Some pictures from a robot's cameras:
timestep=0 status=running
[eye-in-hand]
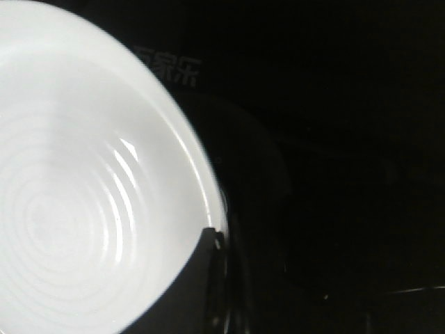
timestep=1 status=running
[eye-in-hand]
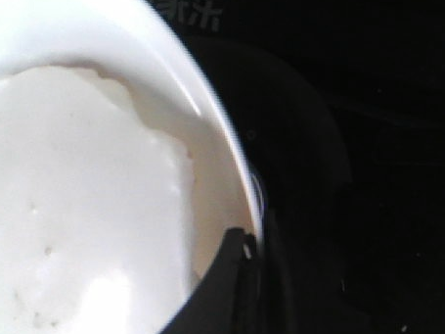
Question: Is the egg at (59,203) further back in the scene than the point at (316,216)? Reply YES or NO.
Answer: NO

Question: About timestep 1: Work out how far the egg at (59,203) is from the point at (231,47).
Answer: about 8.4 cm

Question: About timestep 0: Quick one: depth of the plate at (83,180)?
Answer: about 13.4 cm

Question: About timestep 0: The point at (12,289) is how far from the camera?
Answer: about 14.5 cm

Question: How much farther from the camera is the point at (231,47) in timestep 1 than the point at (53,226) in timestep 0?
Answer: 4.2 cm

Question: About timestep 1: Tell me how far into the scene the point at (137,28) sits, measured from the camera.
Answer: about 11.8 cm

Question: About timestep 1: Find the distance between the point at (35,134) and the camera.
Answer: about 14.1 cm

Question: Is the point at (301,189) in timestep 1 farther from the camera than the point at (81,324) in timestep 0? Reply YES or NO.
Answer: YES

